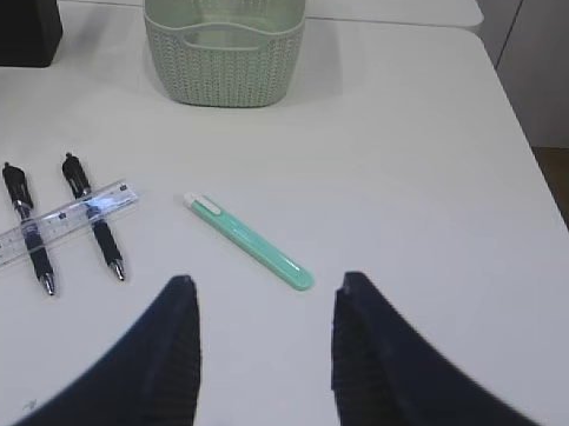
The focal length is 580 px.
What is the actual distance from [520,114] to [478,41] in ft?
3.335

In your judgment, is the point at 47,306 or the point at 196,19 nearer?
the point at 47,306

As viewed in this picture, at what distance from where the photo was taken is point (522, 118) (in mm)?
1621

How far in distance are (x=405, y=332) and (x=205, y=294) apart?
0.338 m

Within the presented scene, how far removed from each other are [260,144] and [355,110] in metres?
0.112

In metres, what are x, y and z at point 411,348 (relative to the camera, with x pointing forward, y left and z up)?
(0.090, -0.019, -0.020)

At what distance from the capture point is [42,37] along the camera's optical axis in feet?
1.871

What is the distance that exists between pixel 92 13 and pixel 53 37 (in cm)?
8.8

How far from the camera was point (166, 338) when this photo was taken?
3.57 inches

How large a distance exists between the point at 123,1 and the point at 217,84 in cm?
25.2

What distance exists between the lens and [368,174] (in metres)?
0.519

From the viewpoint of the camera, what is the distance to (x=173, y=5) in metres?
0.637

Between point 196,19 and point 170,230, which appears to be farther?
point 196,19

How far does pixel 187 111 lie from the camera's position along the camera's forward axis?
0.563 m

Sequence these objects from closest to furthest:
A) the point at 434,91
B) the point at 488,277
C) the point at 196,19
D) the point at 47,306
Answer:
the point at 47,306 → the point at 488,277 → the point at 434,91 → the point at 196,19

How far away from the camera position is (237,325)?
0.407 m

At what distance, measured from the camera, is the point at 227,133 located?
544mm

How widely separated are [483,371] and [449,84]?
336mm

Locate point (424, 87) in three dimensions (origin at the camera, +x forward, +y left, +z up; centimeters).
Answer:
(61.7, -15.0, 13.5)

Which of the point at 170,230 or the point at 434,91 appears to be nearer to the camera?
the point at 170,230

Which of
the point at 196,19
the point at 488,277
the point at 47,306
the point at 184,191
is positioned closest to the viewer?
the point at 47,306

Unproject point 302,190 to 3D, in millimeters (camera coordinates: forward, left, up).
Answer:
(501, -15, 20)

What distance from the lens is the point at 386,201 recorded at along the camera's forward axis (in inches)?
19.61
